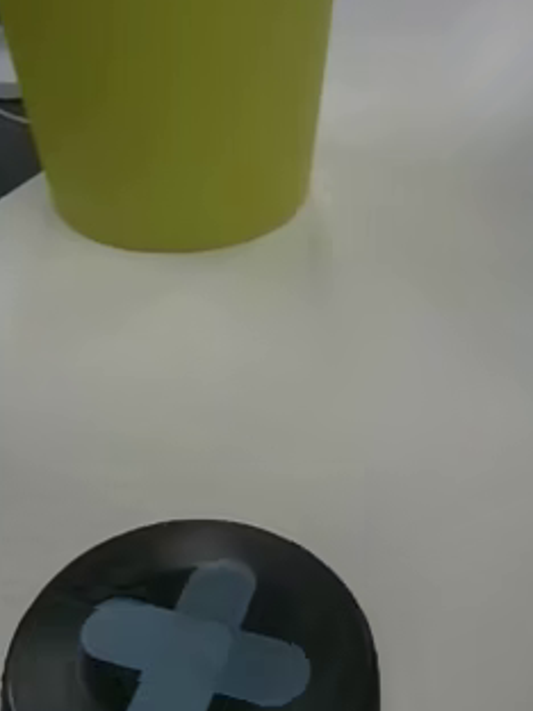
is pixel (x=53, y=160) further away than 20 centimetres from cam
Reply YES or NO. YES
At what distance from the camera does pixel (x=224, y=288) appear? 47.9 centimetres
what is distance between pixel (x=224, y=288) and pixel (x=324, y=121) 21.2 centimetres
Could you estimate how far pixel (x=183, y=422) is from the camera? 39.6 centimetres
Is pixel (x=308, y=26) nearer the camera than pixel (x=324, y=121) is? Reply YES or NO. YES
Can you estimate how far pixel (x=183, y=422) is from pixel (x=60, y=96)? 18.3 centimetres
